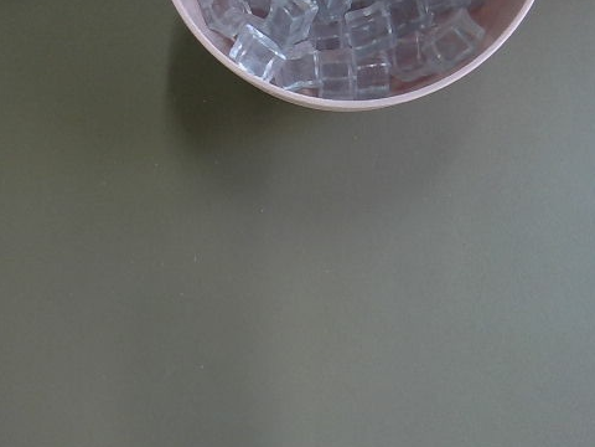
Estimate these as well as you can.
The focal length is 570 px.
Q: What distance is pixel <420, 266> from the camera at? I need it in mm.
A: 372 millimeters from the camera.
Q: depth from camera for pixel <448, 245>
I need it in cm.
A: Approximately 37.3 centimeters.
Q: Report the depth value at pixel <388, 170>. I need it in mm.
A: Estimated at 375 millimeters.
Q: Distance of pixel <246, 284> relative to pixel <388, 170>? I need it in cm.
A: 11.8 centimeters
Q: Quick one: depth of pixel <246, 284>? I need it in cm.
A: Somewhere near 37.0 centimeters.
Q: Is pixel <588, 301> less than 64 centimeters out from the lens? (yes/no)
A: Yes
